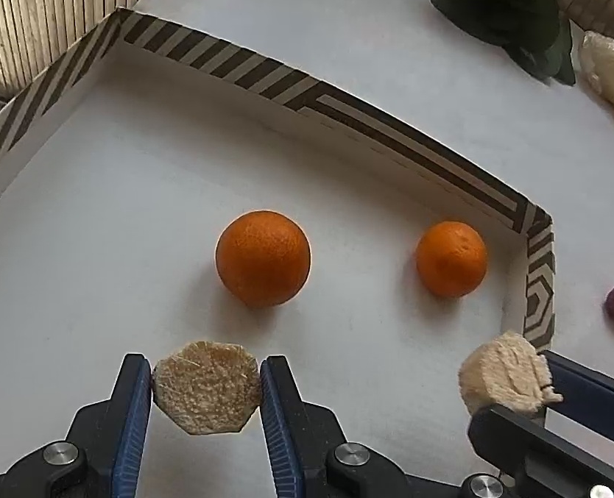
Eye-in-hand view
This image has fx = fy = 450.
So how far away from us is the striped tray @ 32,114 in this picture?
5.7 in
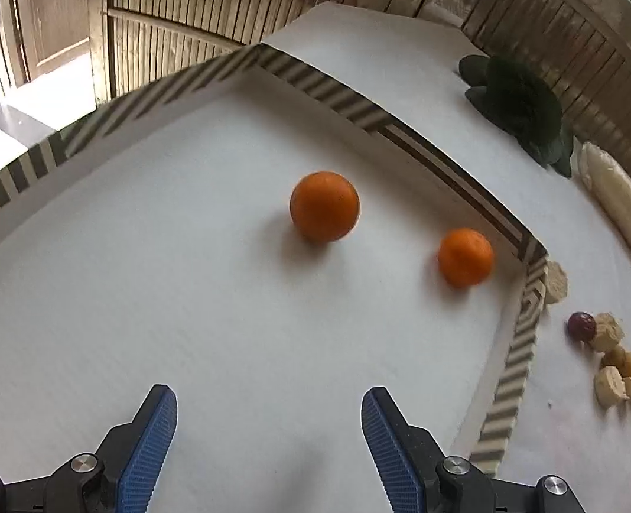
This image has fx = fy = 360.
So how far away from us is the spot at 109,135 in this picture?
6.7 in
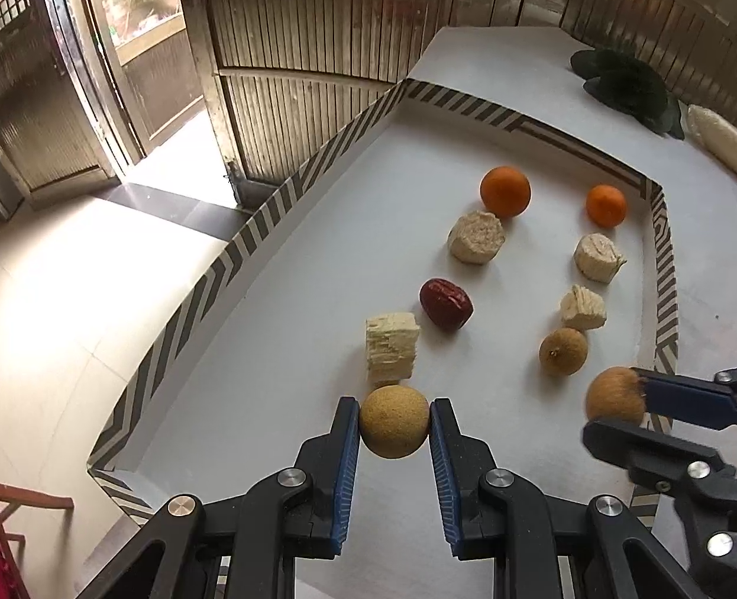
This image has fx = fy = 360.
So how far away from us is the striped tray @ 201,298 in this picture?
6.2 in
